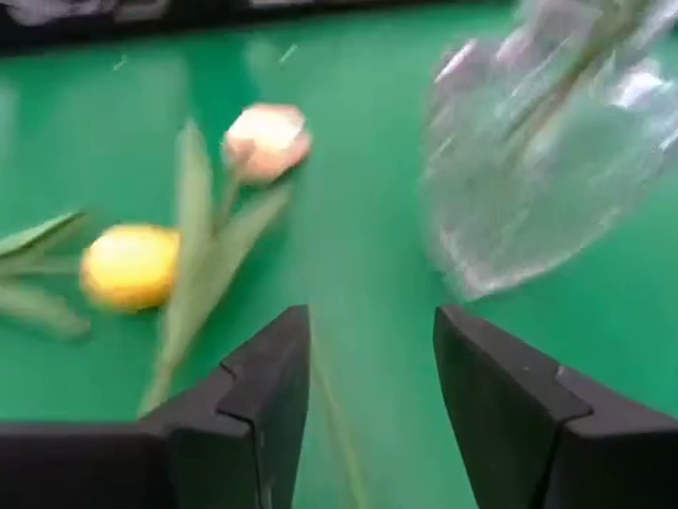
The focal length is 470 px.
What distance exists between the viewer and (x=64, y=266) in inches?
8.05

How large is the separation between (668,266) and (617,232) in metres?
0.03

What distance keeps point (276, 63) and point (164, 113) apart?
82mm

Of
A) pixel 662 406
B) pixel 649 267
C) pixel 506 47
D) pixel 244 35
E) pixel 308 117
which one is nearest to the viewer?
pixel 506 47

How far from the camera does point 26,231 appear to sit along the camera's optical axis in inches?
8.38

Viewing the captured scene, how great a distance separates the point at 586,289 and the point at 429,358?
8.1 cm

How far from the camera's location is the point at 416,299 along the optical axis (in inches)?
7.98

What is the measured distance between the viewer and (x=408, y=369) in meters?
0.18

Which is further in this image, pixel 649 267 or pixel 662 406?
pixel 649 267

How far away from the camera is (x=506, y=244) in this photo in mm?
169

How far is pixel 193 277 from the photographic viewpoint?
19.4 centimetres

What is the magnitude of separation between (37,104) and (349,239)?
0.684ft

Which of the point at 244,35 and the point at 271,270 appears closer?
the point at 271,270

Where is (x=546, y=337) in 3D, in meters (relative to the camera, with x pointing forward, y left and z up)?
(0.195, -0.084, -0.034)

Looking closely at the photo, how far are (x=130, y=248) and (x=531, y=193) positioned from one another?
0.14 m

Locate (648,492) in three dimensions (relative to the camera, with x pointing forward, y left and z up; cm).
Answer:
(4.7, -3.0, -2.3)

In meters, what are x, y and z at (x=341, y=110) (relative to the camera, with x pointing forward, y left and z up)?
(0.279, -0.001, 0.085)

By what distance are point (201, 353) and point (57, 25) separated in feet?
0.91

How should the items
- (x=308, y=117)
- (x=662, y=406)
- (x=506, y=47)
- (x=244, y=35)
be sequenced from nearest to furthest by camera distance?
(x=506, y=47) → (x=662, y=406) → (x=308, y=117) → (x=244, y=35)

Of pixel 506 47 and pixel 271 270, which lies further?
pixel 271 270

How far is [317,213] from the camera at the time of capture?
23.0cm

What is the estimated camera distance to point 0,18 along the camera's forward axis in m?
0.31

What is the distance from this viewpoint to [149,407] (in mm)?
169
